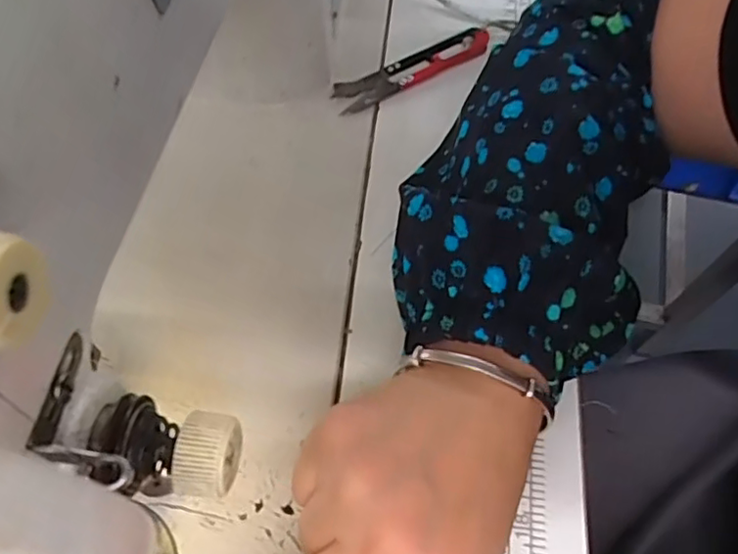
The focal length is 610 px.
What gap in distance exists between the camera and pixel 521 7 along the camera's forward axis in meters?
0.407

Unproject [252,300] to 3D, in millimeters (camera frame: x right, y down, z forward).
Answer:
(-58, 11, 305)

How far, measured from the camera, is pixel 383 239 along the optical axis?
1.053 feet

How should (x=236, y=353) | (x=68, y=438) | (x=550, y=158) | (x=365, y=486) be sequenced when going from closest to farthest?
(x=68, y=438) → (x=365, y=486) → (x=550, y=158) → (x=236, y=353)

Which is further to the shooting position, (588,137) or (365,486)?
(588,137)

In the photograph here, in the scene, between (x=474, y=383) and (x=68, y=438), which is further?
(x=474, y=383)

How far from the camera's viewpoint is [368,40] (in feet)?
1.357

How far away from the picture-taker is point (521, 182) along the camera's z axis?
0.873 ft

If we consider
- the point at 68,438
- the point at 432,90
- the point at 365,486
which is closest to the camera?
the point at 68,438

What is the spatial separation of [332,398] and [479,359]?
0.085 metres

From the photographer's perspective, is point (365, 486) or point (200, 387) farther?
point (200, 387)

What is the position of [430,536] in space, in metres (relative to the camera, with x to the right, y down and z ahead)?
(0.019, 0.081, 0.191)

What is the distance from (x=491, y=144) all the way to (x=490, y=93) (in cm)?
3.7

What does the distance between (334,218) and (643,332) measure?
0.827 metres

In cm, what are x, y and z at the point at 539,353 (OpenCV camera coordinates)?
(6.6, 3.0, 23.5)

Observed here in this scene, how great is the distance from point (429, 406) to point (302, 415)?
3.10 inches

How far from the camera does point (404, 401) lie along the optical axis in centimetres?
22.8

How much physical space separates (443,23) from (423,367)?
0.270m

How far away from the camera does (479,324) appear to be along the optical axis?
235 millimetres

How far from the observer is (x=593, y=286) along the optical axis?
25.1cm

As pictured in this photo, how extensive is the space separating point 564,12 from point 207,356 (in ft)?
0.787

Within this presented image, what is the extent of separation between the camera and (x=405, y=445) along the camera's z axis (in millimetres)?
212

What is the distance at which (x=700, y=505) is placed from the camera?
0.388m
